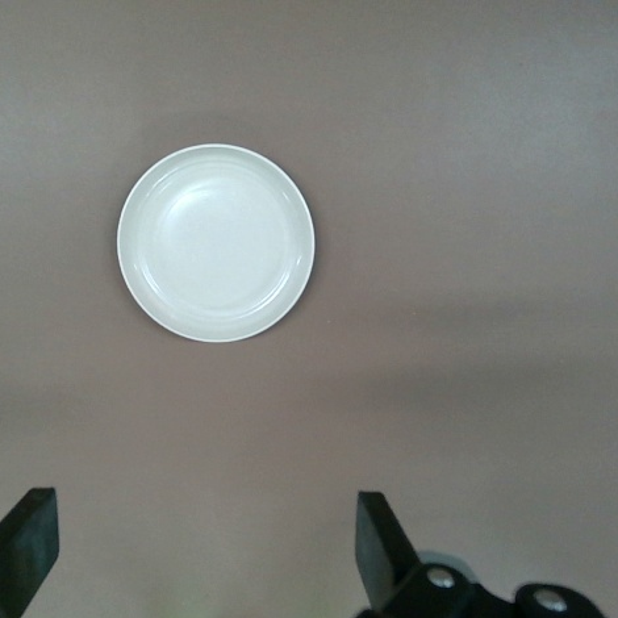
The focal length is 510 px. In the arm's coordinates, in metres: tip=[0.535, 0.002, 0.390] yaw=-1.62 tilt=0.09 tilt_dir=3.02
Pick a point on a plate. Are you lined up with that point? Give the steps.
Plate: pixel (217, 236)
Where the gripper would land: (233, 300)
Offset right in the image ≈ -0.016 m
Offset up in the image ≈ 0.068 m
Image right, in the arm's axes = (cos(yaw), sin(yaw)) = (cos(-1.62), sin(-1.62)) = (-0.049, -0.999)
Image up, in the arm's axes = (-sin(yaw), cos(yaw)) = (0.999, -0.049)
Move = offset right · image right + offset up · image up = -0.016 · (-0.049, -0.999) + 0.068 · (0.999, -0.049) = (0.069, 0.013) m
Goal = tip + move = (0.535, 0.002) + (0.069, 0.013) = (0.604, 0.015) m
Length of the move = √(0.069² + 0.013²) = 0.070 m
Lined up (within 0.02 m)? 0.070 ≥ 0.02, so no
